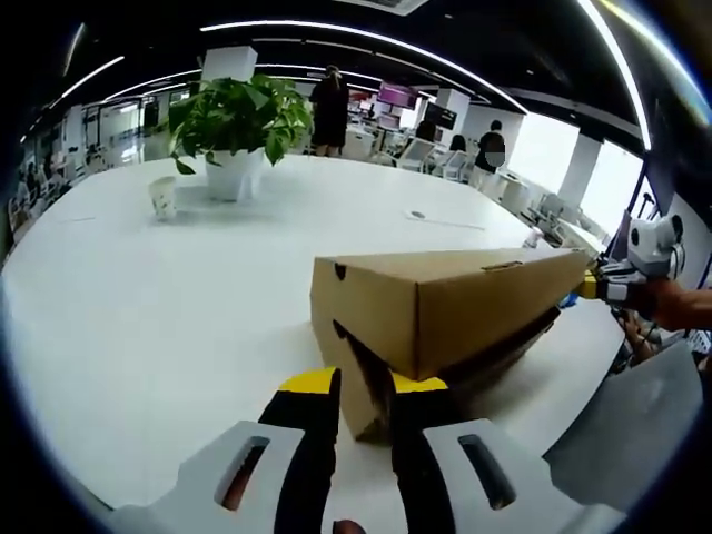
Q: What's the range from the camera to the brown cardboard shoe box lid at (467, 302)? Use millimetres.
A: 94 millimetres.
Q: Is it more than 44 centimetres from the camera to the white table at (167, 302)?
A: No.
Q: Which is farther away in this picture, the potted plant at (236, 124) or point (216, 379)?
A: The potted plant at (236, 124).
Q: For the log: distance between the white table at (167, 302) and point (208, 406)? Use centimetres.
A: 15.9 centimetres.
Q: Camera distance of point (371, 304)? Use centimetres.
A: 11.7 centimetres.
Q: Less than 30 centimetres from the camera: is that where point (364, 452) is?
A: Yes.
